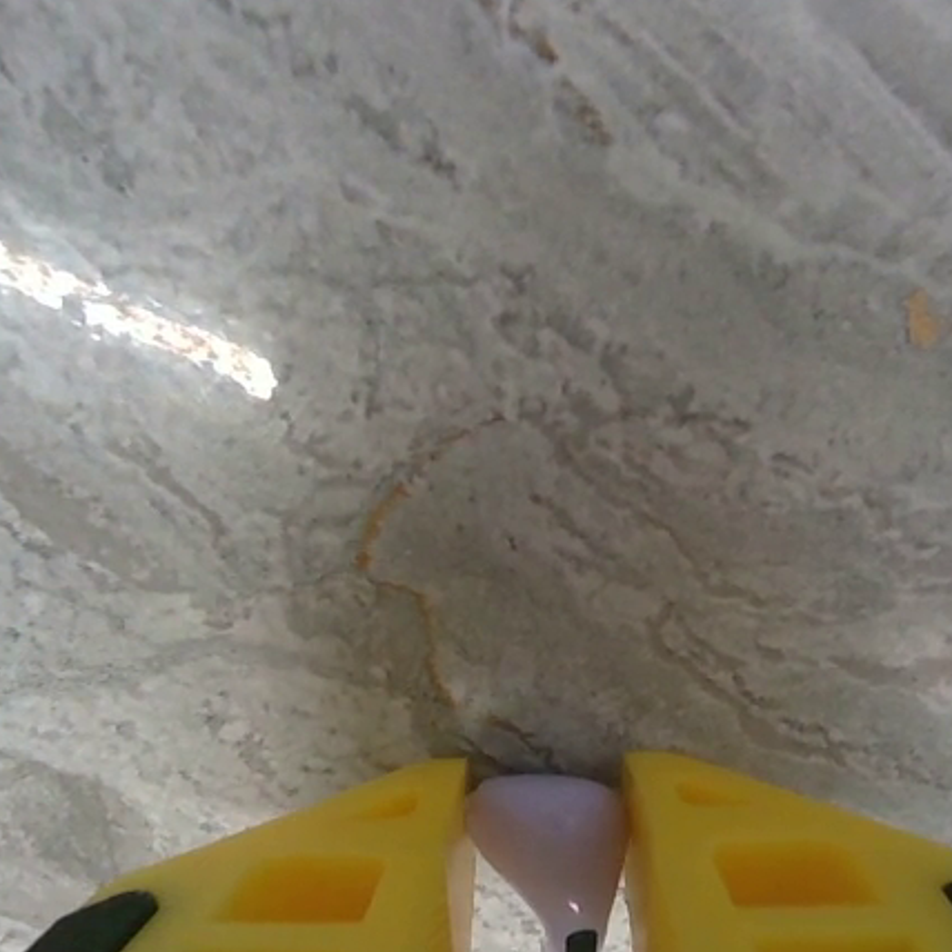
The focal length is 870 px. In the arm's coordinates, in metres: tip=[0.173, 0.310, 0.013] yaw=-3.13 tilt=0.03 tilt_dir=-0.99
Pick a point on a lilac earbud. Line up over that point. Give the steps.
Lilac earbud: pixel (548, 833)
Going straight down, the gripper lands at: (549, 793)
Error right in the picture ≈ 0.000 m
Error up in the picture ≈ 0.004 m
Picture right, in the arm's axes = (cos(yaw), sin(yaw)) = (cos(-3.13), sin(-3.13)) = (-1.000, -0.012)
Picture up, in the arm's axes = (-sin(yaw), cos(yaw)) = (0.012, -1.000)
Move = error right * picture right + error up * picture up = 0.000 * (-1.000, -0.012) + 0.004 * (0.012, -1.000) = (0.000, -0.004) m
Goal = tip + move = (0.173, 0.310) + (0.000, -0.004) = (0.173, 0.306) m
Length of the move = sqrt(0.000^2 + (-0.004)^2) = 0.004 m
Lined up to begin with (within 0.02 m)? 0.004 < 0.02, so yes
